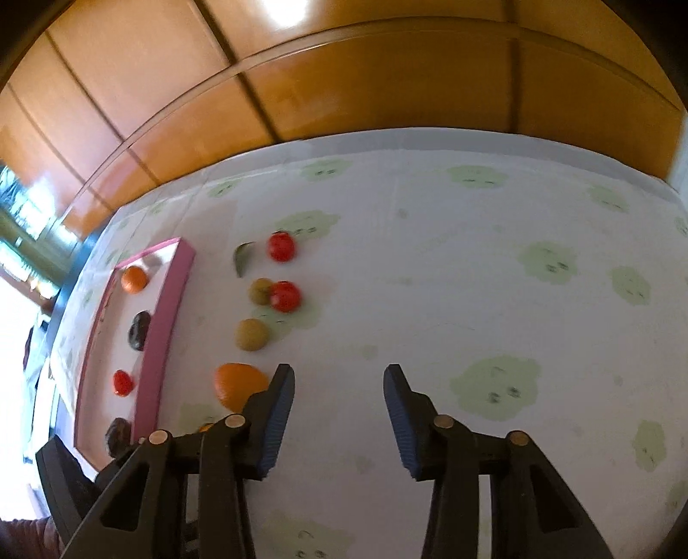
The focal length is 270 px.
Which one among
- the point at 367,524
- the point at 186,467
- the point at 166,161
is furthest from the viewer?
the point at 166,161

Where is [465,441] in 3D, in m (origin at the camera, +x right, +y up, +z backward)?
(0.038, -0.042, -0.064)

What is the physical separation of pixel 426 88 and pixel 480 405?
14.76 inches

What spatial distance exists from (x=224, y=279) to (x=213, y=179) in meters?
0.24

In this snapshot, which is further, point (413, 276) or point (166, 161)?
point (166, 161)

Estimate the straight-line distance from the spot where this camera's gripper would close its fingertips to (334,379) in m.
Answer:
0.06

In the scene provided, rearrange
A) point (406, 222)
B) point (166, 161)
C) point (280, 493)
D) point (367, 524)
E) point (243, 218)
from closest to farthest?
1. point (367, 524)
2. point (280, 493)
3. point (406, 222)
4. point (243, 218)
5. point (166, 161)

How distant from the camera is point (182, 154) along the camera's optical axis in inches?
17.08

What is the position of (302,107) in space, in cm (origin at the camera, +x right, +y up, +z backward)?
(-5.7, 29.9, -32.8)

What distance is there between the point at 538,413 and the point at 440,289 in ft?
0.40

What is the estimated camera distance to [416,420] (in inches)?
3.04

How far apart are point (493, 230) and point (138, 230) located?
60.0 cm

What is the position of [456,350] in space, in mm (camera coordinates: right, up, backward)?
(83, -35, -170)

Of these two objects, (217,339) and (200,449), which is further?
(217,339)

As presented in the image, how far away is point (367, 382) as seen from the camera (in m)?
0.18

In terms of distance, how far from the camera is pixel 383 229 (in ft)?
0.77

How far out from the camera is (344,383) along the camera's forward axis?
182 mm

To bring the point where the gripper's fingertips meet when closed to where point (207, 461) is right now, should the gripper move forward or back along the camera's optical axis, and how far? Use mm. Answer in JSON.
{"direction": "back", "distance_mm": 73}

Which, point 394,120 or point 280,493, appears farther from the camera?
point 394,120

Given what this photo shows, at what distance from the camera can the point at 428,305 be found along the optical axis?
0.626ft

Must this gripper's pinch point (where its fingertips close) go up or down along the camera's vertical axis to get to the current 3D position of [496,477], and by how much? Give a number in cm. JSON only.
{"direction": "down", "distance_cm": 2.0}

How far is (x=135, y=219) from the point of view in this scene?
0.46 meters

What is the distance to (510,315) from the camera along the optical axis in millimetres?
168

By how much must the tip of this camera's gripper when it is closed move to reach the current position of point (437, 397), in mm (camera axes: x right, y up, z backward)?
(65, -29, -30)

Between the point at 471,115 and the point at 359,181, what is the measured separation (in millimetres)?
211

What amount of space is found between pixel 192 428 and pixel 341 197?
27.6cm

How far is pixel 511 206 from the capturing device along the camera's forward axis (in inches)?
8.13
